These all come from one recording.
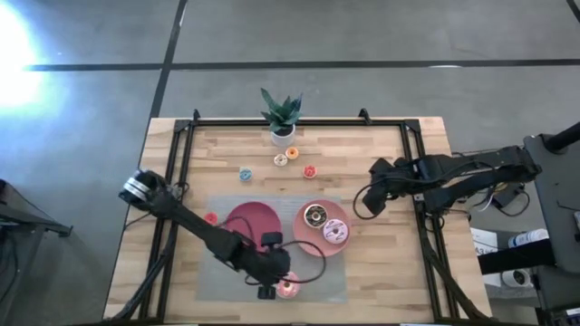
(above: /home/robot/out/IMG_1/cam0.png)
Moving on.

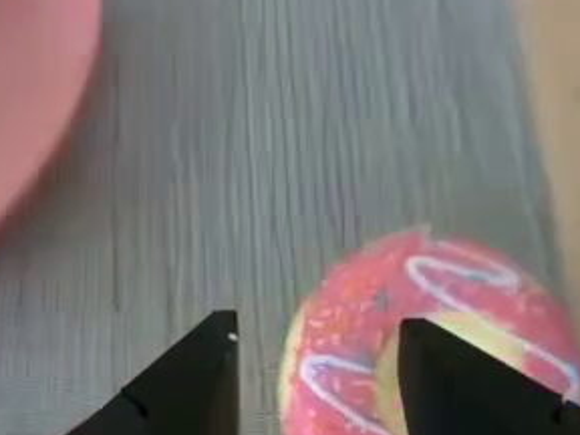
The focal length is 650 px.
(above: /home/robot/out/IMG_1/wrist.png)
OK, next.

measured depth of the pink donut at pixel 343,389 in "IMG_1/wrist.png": 17 cm
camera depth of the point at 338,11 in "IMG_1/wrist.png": 24 cm
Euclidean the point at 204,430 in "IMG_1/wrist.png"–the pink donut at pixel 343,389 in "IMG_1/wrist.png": 11 cm
